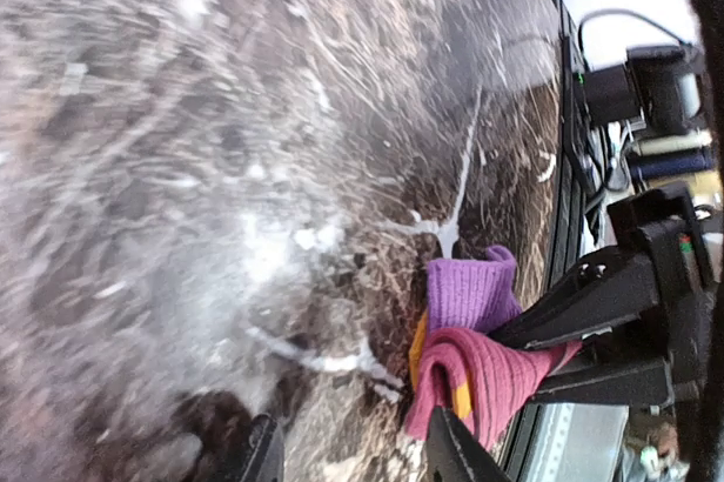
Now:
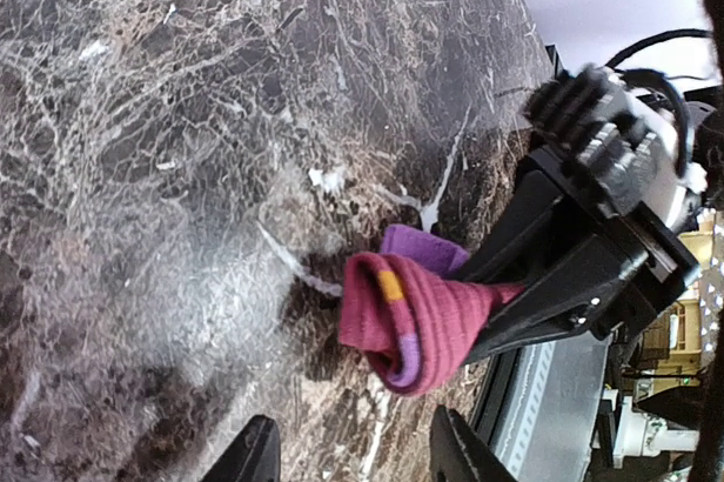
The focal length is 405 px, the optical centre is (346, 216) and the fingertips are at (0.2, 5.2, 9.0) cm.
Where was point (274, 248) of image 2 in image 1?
[267, 343]
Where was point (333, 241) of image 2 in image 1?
[339, 309]
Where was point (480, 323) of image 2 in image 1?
[528, 393]
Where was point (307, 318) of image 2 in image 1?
[320, 403]
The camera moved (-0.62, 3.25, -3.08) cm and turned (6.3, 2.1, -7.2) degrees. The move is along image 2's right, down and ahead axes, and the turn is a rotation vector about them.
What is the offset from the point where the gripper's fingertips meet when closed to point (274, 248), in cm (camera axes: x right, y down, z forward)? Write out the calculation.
Same point in image 1: (267, 343)
Lens distortion: small
Corrected for the turn = (267, 343) rotated by (-6.3, -2.1, 7.2) degrees = (229, 382)
Parallax in y = 382 - 248 = 134 px
Pixels from centre = 382 - 216 = 166 px
Depth = (focal length * move down - pixels from centre * move ahead) / parallax = (405 * 3.25 - 166 * (-3.08)) / 134 = (1316.25 - (-511.28)) / 134 = 1827.53 / 134 = 13.6 cm
Right of the camera = (x - centre x) * depth / focal length = (274 - 346) * 13.6 / 405 = -2.4 cm
Down from the camera = (y - centre y) * depth / focal length = (248 - 216) * 13.6 / 405 = 1.1 cm
Offset = (right, down, depth) - fingertips = (-2.4, 1.1, 13.6) - (0.2, 5.2, 9.0) = (-2.6, -4.1, 4.6) cm
Is that point where the fingertips would close? no
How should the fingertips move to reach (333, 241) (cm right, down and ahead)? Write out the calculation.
Same point in image 1: (339, 309)
Lens distortion: small
Corrected for the turn = (339, 309) rotated by (-6.3, -2.1, 7.2) degrees = (309, 355)
Parallax in y = 355 - 241 = 114 px
Pixels from centre = 355 - 216 = 139 px
Depth = (focal length * move down - pixels from centre * move ahead) / parallax = (405 * 3.25 - 139 * (-3.08)) / 114 = (1316.25 - (-428.12)) / 114 = 1744.37 / 114 = 15.3 cm
Right of the camera = (x - centre x) * depth / focal length = (333 - 346) * 15.3 / 405 = -0.5 cm
Down from the camera = (y - centre y) * depth / focal length = (241 - 216) * 15.3 / 405 = 0.9 cm
Offset = (right, down, depth) - fingertips = (-0.5, 0.9, 15.3) - (0.2, 5.2, 9.0) = (-0.7, -4.3, 6.3) cm
Is that point where the fingertips would close? no
